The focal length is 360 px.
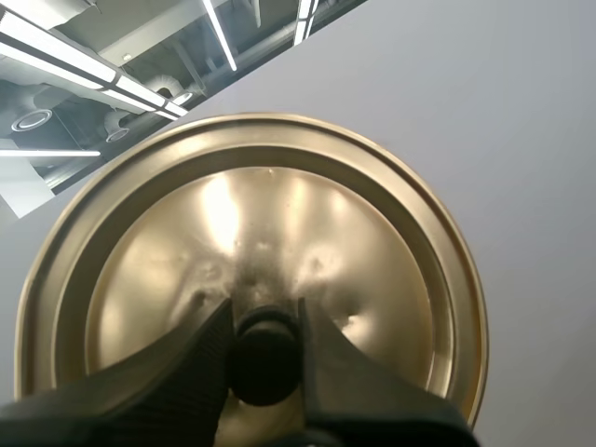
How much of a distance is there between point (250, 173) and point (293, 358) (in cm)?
7.1

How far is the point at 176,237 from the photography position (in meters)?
0.138

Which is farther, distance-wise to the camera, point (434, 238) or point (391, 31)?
point (391, 31)

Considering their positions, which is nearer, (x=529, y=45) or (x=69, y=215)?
(x=69, y=215)

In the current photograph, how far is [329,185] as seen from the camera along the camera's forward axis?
14.4 cm

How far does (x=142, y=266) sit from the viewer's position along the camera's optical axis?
5.37 inches

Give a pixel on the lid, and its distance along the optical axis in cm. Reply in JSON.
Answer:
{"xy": [278, 214], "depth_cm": 14.1}

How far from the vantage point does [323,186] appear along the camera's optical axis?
144mm

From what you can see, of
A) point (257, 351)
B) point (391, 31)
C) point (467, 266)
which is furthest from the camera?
point (391, 31)

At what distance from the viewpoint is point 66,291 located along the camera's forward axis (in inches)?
4.96

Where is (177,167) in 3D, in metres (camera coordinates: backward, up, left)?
(-0.133, 0.020, 0.047)

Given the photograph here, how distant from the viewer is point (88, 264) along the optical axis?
0.425 ft

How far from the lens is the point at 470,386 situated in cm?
13.5

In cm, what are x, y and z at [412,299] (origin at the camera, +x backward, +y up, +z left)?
(-14.3, -3.1, -4.2)

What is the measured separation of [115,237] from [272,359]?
0.074 meters

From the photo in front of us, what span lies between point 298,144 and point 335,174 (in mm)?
19

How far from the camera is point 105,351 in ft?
0.445

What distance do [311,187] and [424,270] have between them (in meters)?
0.055
